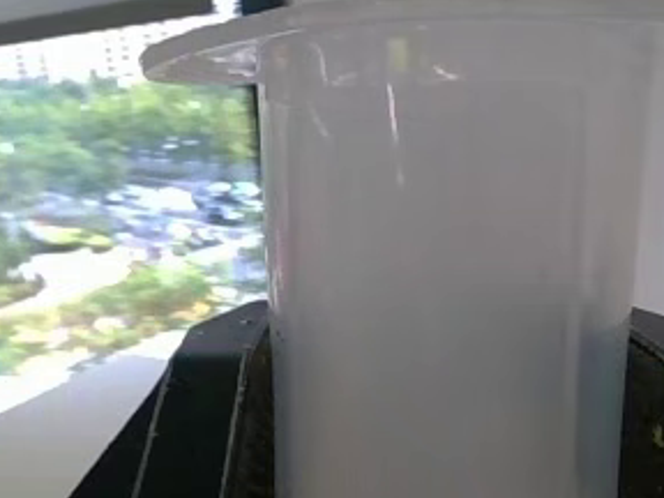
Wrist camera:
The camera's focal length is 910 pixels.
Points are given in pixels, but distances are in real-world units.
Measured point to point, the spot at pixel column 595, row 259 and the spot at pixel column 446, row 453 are 0.8 in apart.
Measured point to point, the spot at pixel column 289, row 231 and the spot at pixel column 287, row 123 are 0.4 in apart.
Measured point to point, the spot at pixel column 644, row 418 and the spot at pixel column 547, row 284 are 0.6 in apart.
